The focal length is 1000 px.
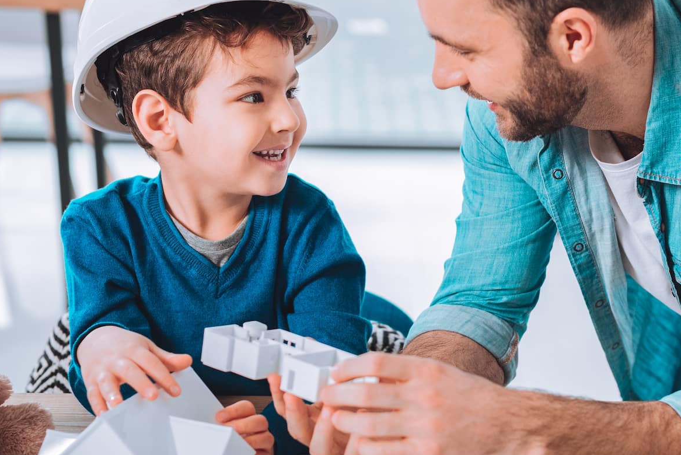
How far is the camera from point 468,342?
1205 mm

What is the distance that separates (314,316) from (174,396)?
0.92 feet

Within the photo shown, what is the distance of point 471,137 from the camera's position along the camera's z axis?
1336 mm

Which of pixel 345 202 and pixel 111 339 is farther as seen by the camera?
pixel 345 202

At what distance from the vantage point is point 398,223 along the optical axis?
3433 mm

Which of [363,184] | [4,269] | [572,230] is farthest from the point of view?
[363,184]

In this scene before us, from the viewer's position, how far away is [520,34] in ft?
3.51

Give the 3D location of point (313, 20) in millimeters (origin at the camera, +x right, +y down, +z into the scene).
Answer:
(-33, -261, 1269)

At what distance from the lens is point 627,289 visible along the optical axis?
4.59 feet

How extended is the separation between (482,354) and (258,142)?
1.21ft

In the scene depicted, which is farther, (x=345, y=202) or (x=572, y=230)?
(x=345, y=202)

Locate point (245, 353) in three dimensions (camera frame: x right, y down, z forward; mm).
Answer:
(-84, 112, 902)

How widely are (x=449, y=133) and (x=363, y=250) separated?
3.81 feet

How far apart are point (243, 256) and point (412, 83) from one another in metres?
3.24

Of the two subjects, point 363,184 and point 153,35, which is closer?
point 153,35

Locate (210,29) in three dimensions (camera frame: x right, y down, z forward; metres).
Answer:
(-0.15, -0.22, 1.15)

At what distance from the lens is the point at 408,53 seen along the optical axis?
14.3ft

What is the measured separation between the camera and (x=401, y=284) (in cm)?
300

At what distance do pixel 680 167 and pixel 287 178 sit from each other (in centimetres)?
48

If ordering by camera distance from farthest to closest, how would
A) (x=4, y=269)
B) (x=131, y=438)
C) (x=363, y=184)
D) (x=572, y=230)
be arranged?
(x=363, y=184)
(x=4, y=269)
(x=572, y=230)
(x=131, y=438)

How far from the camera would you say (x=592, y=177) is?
1243mm

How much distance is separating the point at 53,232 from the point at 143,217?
2.23m

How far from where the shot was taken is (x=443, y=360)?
1174 millimetres
